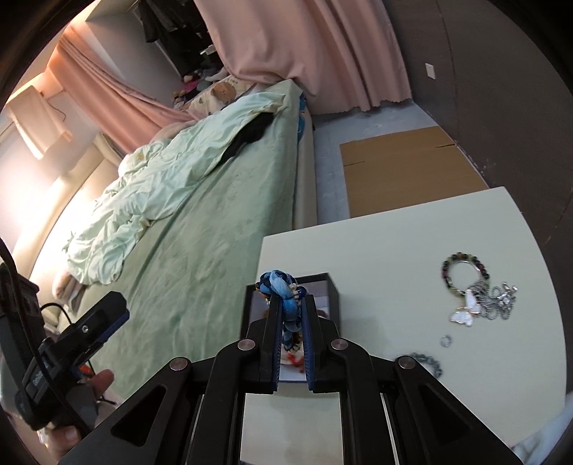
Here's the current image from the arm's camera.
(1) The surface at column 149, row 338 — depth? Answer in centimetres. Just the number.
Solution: 36.6
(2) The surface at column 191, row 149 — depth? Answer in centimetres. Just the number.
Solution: 87.6
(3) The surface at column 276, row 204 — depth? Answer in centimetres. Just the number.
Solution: 48.4
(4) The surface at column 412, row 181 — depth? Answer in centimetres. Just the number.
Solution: 85.3
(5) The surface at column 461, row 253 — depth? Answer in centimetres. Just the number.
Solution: 21.4
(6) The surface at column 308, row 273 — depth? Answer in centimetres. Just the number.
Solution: 30.8
